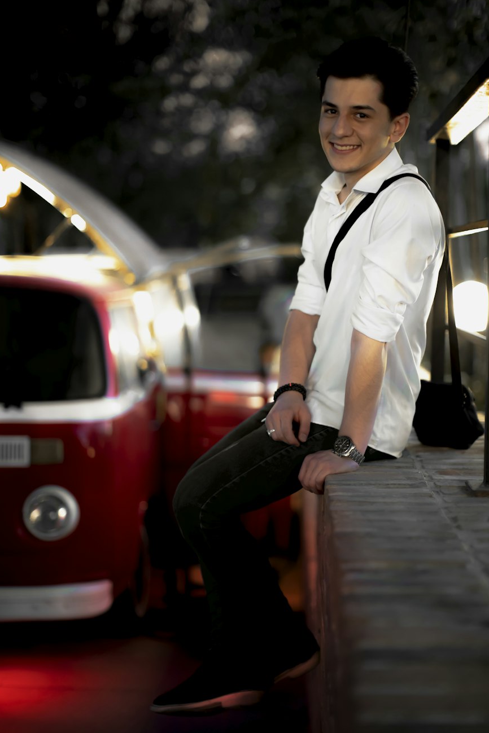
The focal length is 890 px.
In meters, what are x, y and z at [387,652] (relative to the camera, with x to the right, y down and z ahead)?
(0.25, 0.49, 1.54)

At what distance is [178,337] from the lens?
6.20 m

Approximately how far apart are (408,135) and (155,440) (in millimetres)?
2632

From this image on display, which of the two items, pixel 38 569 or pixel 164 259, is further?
pixel 164 259

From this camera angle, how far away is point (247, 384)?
5613 mm

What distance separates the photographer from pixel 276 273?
28.4 metres

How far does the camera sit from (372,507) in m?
2.40

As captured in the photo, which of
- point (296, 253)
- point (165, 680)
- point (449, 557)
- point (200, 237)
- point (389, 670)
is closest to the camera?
point (389, 670)

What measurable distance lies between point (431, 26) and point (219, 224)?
707 inches

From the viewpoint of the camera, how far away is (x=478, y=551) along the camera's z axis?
2.07 m

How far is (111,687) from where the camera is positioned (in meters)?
3.94

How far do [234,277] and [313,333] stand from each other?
21874mm

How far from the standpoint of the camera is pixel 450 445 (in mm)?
3369

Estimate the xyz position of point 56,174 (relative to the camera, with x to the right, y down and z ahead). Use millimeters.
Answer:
(-1067, -1089, 5029)

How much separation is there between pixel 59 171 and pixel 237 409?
1793mm

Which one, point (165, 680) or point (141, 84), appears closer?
point (165, 680)

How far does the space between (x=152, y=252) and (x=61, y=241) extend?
1433 cm

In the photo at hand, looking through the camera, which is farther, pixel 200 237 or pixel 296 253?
pixel 200 237

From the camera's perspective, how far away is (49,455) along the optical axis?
4103 mm

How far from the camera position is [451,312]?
10.1 ft

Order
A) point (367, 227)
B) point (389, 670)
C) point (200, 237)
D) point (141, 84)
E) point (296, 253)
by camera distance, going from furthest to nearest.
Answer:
point (200, 237)
point (141, 84)
point (296, 253)
point (367, 227)
point (389, 670)

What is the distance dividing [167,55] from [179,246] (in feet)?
63.0

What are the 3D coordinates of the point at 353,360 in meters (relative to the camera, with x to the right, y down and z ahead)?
(0.31, -0.02, 2.55)
